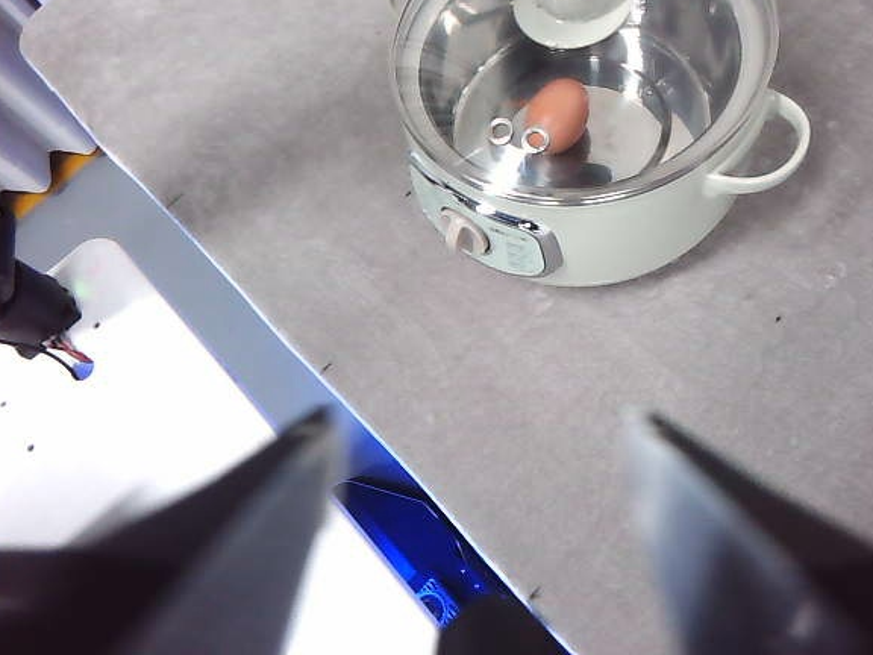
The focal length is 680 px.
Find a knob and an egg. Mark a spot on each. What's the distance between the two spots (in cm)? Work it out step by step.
Knob: pixel (463, 237), depth ≈ 43.7 cm
Egg: pixel (556, 112), depth ≈ 46.0 cm
Offset in the image plane ≈ 10.6 cm
Depth offset = 46.0 - 43.7 = 2.3 cm
Distance = sqrt(offset in the image plane^2 + depth offset^2) = sqrt(10.6^2 + 2.3^2) = 10.8 cm
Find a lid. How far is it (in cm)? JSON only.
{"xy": [578, 67], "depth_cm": 53.6}
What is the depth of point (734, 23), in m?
0.421
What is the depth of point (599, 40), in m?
0.385
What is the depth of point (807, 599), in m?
0.071
